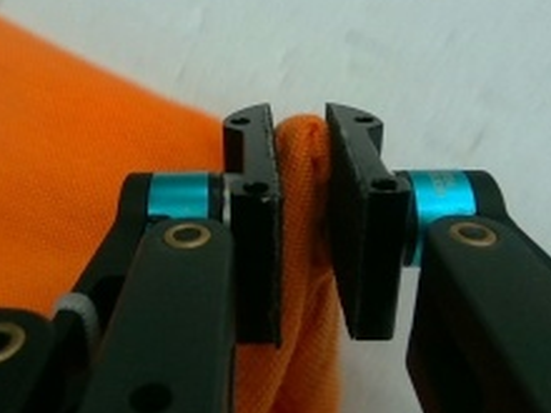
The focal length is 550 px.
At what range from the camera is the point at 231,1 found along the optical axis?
160mm

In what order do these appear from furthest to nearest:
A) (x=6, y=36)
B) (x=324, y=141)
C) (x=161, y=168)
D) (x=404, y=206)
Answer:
(x=6, y=36)
(x=161, y=168)
(x=324, y=141)
(x=404, y=206)

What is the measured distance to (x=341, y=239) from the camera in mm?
98

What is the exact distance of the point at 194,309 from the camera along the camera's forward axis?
0.062m

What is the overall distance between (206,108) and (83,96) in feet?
0.112

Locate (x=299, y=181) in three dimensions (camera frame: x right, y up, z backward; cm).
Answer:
(0.5, 0.5, -10.8)

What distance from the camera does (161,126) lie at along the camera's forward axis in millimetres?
137

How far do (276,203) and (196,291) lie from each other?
0.025m

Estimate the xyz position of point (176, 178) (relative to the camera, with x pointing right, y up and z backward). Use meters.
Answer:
(-0.017, 0.005, -0.093)

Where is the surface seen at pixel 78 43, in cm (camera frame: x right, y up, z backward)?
(-5.8, 4.8, -15.7)

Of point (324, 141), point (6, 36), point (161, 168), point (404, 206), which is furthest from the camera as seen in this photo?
point (6, 36)

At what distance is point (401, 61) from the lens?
0.477ft

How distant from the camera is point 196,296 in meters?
0.064

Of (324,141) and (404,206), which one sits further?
(324,141)

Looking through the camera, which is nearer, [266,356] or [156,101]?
[266,356]

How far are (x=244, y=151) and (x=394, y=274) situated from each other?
33 millimetres

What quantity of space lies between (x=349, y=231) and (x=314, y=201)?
17 mm

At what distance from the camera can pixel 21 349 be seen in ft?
0.190

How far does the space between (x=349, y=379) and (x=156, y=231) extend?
0.049m

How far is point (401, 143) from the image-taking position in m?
0.135

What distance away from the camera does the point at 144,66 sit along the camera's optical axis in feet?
0.497

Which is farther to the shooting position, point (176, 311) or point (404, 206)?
point (404, 206)
